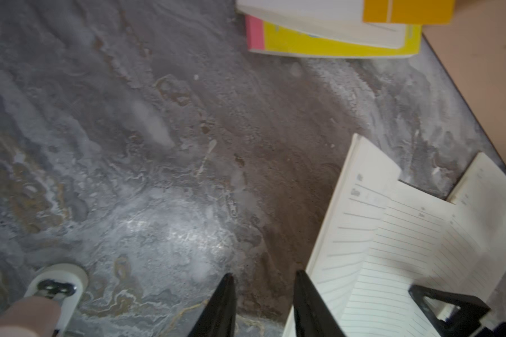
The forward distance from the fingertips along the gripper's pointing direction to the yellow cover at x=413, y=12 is nine centimetres.
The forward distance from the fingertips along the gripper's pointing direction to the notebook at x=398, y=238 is eleven centimetres.
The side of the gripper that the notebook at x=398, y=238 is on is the right.
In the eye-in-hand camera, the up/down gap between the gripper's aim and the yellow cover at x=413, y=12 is twelve centimetres up.
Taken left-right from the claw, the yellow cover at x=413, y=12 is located ten centimetres to the right.
